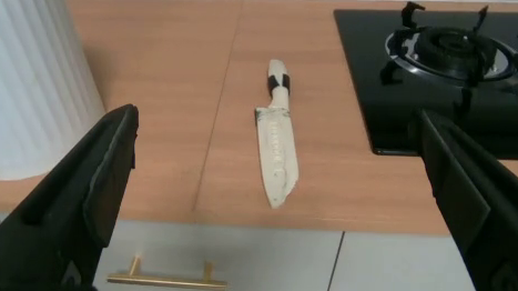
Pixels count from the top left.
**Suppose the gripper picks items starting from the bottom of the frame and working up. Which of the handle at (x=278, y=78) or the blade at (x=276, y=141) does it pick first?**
the blade

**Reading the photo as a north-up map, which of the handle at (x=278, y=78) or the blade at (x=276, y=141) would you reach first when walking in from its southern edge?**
the blade

